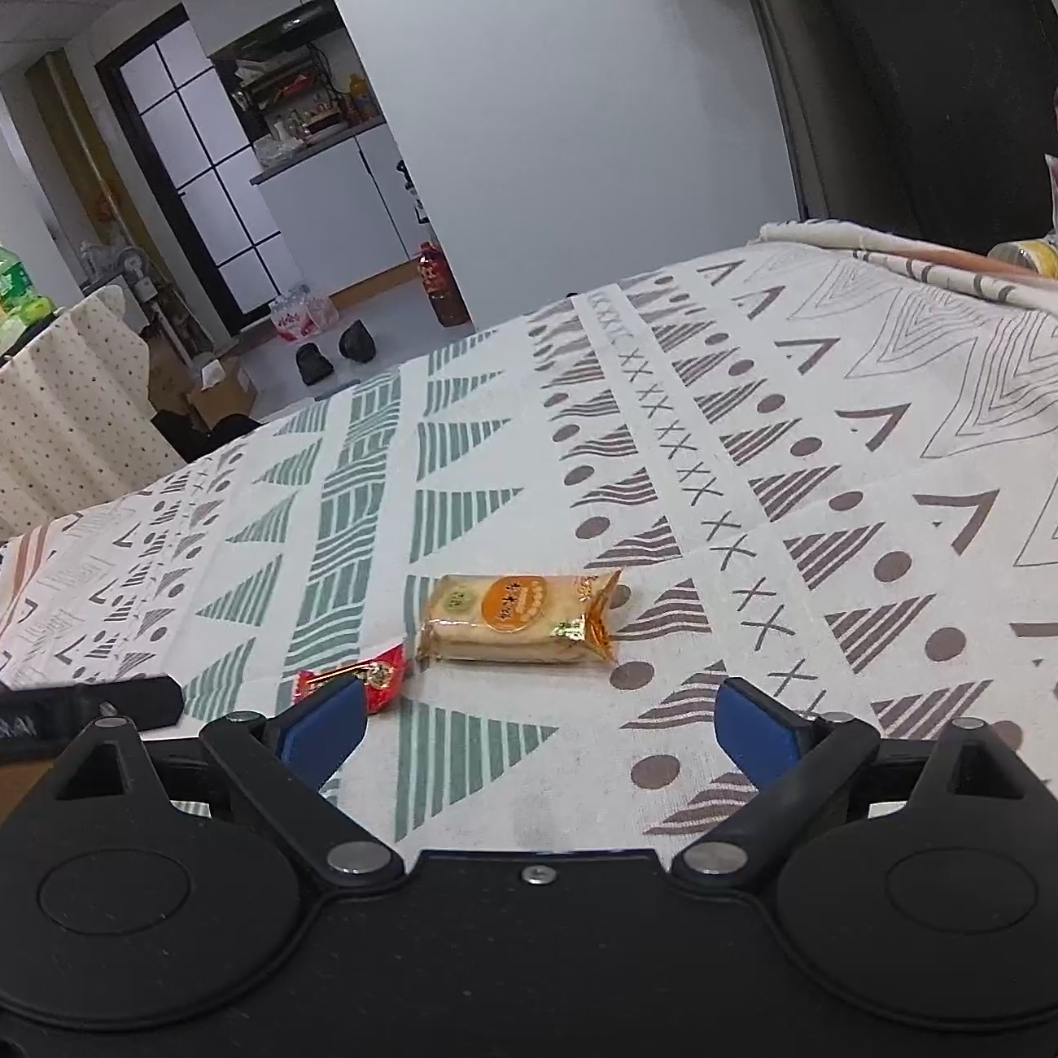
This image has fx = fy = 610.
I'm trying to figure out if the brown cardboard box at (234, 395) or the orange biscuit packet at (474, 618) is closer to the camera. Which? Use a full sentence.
In this photo, of the brown cardboard box at (234, 395) and the orange biscuit packet at (474, 618), the one closer to the camera is the orange biscuit packet.

